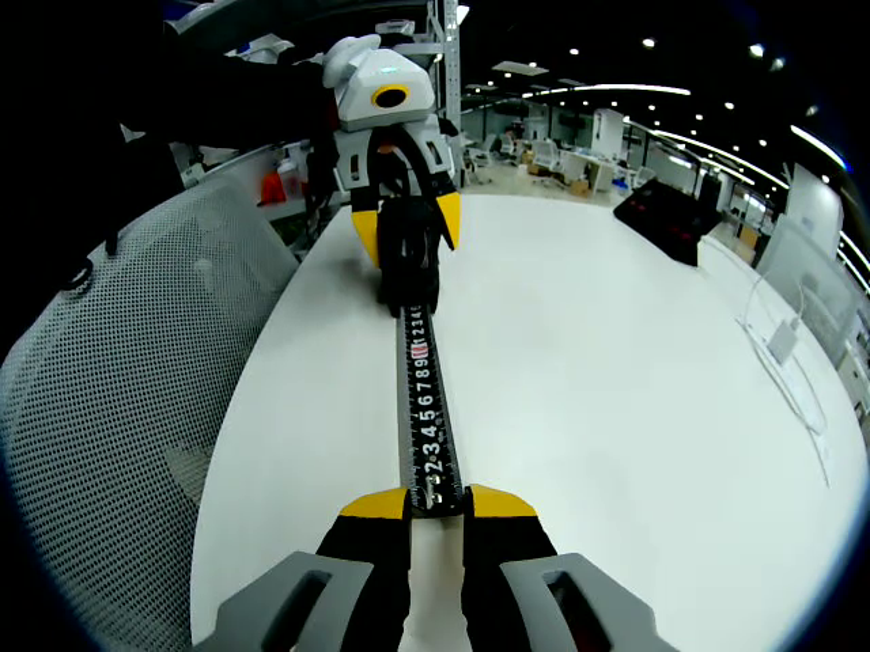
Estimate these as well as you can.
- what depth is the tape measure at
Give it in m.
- About 0.124 meters
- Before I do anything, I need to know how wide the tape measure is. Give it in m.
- About 0.027 meters
